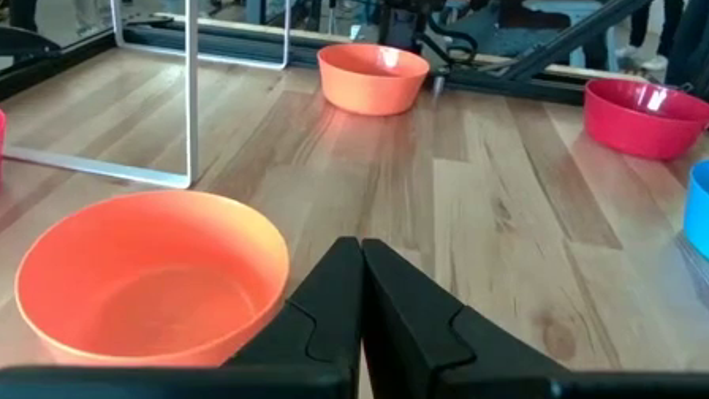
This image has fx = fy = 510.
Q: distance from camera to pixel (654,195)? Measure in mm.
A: approximately 457 mm
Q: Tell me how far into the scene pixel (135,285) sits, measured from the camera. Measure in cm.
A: approximately 27.7 cm
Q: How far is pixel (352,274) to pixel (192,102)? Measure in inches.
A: approximately 11.7 in
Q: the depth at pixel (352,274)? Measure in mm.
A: approximately 86 mm
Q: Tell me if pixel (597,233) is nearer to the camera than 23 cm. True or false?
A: false
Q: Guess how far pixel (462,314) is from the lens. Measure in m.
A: approximately 0.073 m
